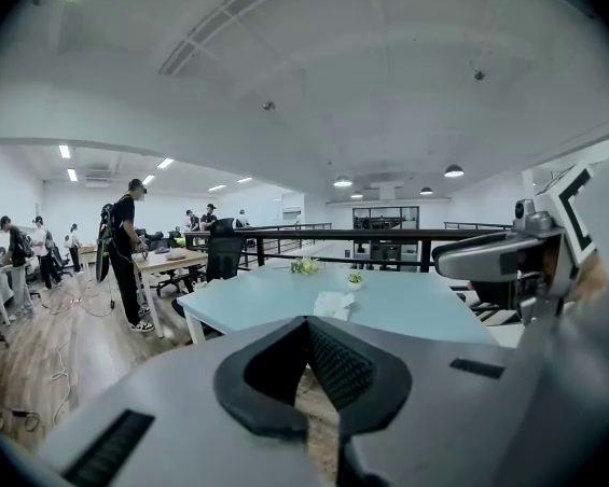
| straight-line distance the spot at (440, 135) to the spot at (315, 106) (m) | 3.198 |
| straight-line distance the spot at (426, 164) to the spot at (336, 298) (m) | 6.136 |
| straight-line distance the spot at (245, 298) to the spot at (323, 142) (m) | 4.484 |
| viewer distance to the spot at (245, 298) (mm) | 685 |
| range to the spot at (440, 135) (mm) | 2834 |
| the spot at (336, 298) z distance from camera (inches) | 23.6 |
